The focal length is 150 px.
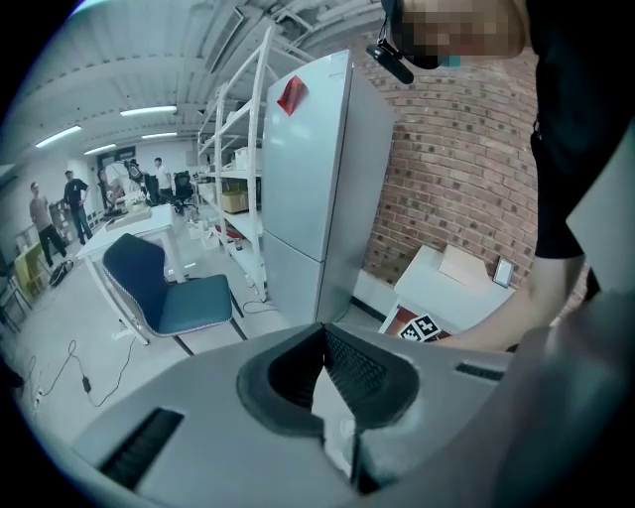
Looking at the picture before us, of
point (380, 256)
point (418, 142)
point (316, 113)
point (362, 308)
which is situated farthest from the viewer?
point (362, 308)

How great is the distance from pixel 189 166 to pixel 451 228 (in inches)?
268.70

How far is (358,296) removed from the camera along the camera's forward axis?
1.289m

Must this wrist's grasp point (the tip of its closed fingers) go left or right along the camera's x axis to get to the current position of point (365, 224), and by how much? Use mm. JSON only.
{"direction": "right", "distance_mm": 275}

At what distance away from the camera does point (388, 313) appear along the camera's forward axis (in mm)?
1131

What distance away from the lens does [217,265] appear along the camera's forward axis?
1.568 m

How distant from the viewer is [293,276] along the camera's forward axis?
2.754 feet

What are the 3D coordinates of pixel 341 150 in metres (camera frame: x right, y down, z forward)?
(0.080, -0.363, 0.471)

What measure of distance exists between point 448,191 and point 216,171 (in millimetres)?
1959

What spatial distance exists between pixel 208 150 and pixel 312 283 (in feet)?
9.194

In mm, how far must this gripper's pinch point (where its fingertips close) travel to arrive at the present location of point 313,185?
541

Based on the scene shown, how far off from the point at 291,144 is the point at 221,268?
60.48 inches

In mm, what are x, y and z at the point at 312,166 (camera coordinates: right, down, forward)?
(-27, -327, 524)

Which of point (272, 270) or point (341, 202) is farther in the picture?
point (272, 270)

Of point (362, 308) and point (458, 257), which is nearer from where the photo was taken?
point (458, 257)

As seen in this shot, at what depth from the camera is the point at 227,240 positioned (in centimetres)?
169.4

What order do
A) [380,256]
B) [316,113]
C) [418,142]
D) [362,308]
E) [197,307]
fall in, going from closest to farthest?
[316,113] → [197,307] → [418,142] → [380,256] → [362,308]

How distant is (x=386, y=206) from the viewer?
945mm

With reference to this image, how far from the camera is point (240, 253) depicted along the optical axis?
1491 mm

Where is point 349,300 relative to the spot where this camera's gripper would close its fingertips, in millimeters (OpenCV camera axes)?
(268, 382, 1198)

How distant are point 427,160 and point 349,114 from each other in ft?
1.924

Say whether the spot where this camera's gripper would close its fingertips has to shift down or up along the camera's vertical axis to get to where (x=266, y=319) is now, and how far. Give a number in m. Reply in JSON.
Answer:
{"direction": "down", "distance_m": 0.481}

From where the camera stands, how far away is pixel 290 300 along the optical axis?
38.21 inches

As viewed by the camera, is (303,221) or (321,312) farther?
(321,312)

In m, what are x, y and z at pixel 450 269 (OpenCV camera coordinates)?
(0.576, 0.076, 0.531)

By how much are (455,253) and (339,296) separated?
78.4cm

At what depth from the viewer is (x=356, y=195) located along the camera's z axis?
670 mm
